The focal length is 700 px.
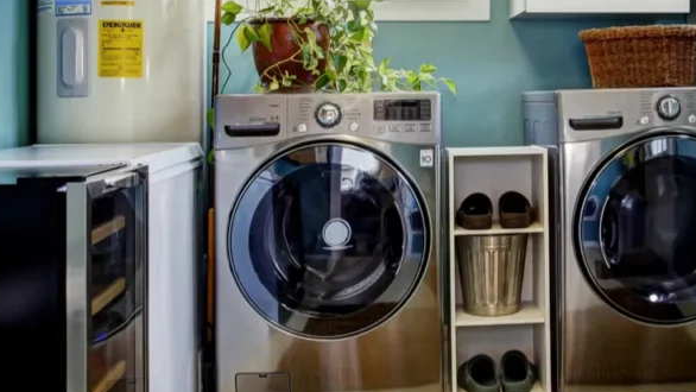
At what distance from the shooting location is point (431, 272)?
7.09 feet

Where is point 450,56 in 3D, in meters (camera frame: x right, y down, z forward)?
(0.41, -0.55, 2.73)

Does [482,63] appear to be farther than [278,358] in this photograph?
Yes

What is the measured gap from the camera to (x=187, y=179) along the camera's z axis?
2.08m

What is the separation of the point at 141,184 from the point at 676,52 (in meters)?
1.68

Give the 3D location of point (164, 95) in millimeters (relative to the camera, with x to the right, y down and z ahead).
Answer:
(-590, -332, 2327)

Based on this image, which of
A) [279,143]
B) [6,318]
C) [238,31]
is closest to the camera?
[6,318]

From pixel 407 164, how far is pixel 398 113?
0.52ft

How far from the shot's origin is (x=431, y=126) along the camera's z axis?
213cm

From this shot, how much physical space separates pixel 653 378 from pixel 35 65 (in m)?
2.26

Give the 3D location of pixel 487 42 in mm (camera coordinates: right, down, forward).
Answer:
(557, -613, 2723)

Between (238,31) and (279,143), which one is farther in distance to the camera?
(238,31)

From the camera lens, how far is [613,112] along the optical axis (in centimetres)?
212

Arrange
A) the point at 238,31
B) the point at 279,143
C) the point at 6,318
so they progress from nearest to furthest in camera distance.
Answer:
the point at 6,318
the point at 279,143
the point at 238,31

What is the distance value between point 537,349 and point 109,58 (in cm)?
171

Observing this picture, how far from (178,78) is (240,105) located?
1.07 ft

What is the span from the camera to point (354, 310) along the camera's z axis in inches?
85.6

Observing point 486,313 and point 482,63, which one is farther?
point 482,63

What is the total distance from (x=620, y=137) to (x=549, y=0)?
2.08ft

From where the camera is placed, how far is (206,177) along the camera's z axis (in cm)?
266

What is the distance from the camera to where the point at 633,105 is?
212 cm

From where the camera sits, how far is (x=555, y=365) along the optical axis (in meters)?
2.25

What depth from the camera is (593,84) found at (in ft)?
8.34
